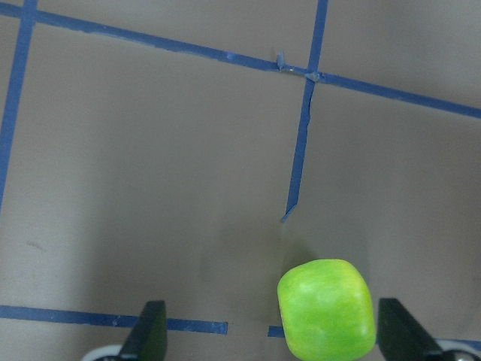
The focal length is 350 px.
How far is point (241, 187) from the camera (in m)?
0.310
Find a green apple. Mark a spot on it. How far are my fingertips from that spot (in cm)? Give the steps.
Where the fingertips would meet: at (269, 306), depth ≈ 16.0 cm
Green apple: at (323, 293), depth ≈ 26.3 cm
Ahead = object depth - fingertip depth = 26.3 - 16.0 = 10.3 cm
Right of the fingertips ≈ 4.9 cm
Down from the fingertips ≈ 2.7 cm
Total distance = sqrt(ahead^2 + right^2 + down^2) = sqrt(10.3^2 + 4.9^2 + 2.7^2) = 11.7 cm
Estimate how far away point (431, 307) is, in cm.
34.5
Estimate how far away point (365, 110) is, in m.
0.334
